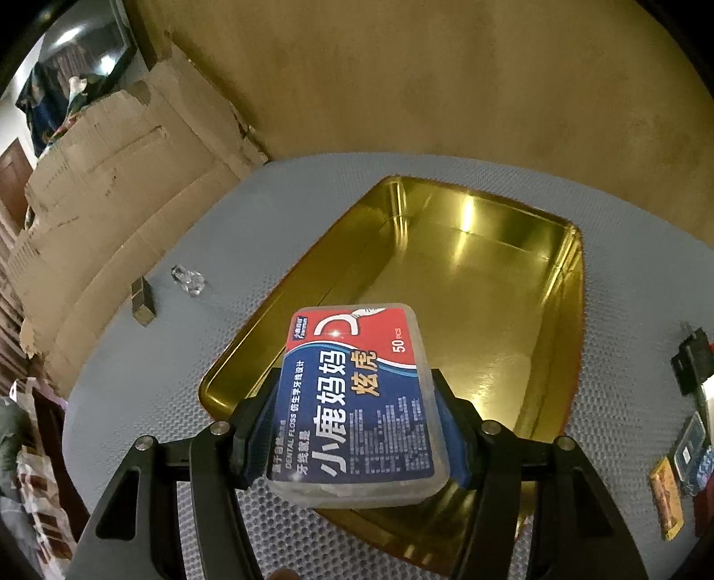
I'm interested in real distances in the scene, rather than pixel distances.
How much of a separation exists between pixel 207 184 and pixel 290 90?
9.18 inches

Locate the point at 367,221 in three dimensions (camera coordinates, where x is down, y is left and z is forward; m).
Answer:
(-0.068, -0.008, 0.221)

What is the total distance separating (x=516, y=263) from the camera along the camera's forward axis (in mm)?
200

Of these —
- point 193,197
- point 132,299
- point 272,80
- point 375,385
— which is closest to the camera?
point 375,385

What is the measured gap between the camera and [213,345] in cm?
21.6

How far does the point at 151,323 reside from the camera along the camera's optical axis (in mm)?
251

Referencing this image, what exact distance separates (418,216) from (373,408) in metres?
0.196

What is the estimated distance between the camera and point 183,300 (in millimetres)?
261

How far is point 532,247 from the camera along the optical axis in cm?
19.3

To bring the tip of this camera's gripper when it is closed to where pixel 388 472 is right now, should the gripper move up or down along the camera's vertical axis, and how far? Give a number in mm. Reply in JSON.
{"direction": "down", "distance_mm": 23}

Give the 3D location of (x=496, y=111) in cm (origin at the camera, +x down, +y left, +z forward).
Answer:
(-23.7, -17.2, 24.8)

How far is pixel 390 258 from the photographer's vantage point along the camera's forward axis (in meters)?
0.234

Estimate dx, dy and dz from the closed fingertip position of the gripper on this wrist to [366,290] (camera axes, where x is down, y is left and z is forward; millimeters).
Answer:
(-45, -7, 88)

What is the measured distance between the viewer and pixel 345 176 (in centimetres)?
34.2

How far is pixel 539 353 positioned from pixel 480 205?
12.5 cm

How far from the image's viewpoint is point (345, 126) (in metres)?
0.352

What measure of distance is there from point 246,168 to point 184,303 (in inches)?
13.08

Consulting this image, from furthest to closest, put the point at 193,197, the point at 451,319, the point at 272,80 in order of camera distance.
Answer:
the point at 193,197, the point at 272,80, the point at 451,319

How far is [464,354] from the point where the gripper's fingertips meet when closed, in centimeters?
8.2

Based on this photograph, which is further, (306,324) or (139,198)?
(139,198)

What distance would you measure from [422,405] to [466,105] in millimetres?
347

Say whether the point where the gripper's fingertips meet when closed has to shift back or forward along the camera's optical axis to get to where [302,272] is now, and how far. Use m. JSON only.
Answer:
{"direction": "forward", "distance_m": 0.051}

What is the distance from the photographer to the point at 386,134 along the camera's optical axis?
1.122ft

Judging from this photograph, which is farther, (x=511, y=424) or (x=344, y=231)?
(x=344, y=231)

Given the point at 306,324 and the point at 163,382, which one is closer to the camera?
the point at 306,324

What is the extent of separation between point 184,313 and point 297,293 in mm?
157

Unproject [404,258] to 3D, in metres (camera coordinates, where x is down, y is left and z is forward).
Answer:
(-0.039, -0.040, 0.232)
